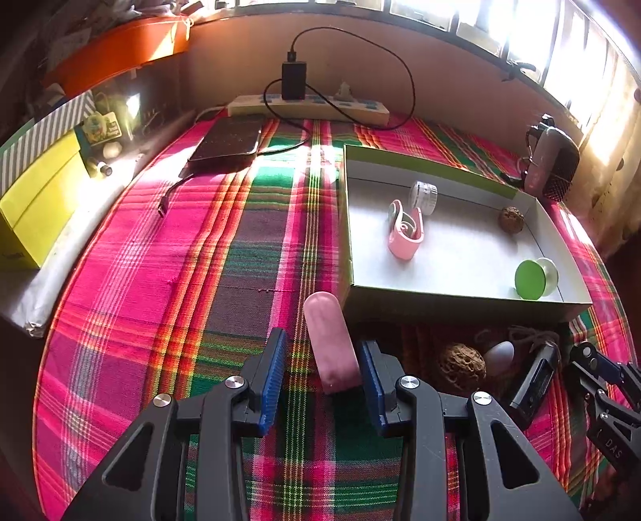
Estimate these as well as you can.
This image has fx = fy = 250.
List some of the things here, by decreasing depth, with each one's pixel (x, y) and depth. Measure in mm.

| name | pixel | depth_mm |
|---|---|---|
| white power strip | [368, 112] | 315 |
| black power adapter | [293, 72] | 280 |
| black plastic device | [232, 142] | 233 |
| white box | [480, 229] | 198 |
| brown walnut | [511, 220] | 190 |
| white plastic cap | [423, 196] | 178 |
| pink clip | [406, 236] | 167 |
| pink eraser | [335, 356] | 106 |
| brown walnut | [463, 368] | 96 |

